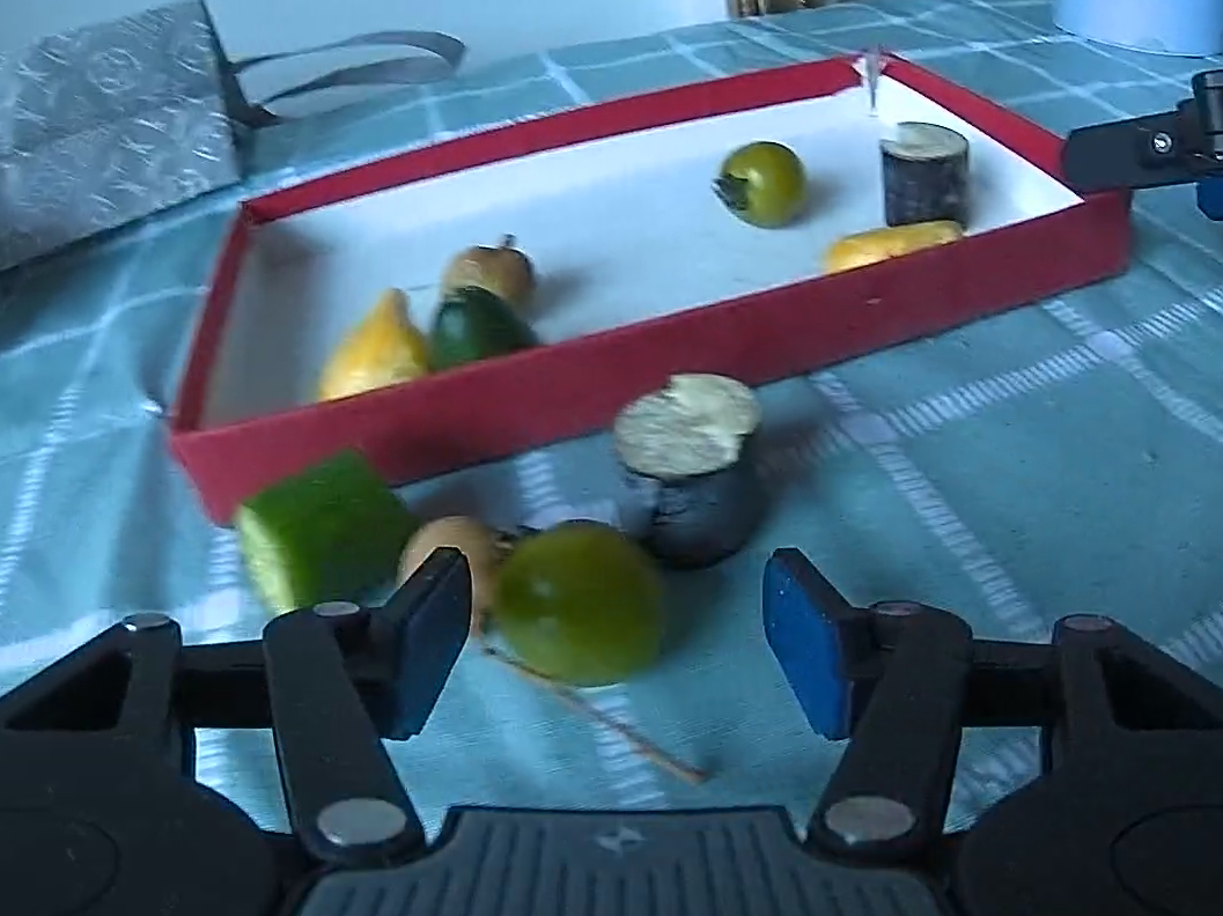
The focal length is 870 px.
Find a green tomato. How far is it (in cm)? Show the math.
Pixel: (764, 181)
Opposite edges: (714, 185), (807, 185)
Span in pixels = 807 − 714 = 93 px
Actual span ≈ 3.6 cm
Depth = focal length × actual span / span in pixels = 870 × 3.6 / 93 = 33.7 cm
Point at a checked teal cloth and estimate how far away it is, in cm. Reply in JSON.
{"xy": [1091, 470], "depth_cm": 20.3}
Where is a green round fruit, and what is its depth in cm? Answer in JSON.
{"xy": [582, 605], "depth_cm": 16.1}
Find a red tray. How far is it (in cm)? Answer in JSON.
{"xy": [651, 348], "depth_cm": 23.0}
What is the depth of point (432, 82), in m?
0.613
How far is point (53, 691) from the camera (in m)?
0.072
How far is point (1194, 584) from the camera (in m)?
0.165
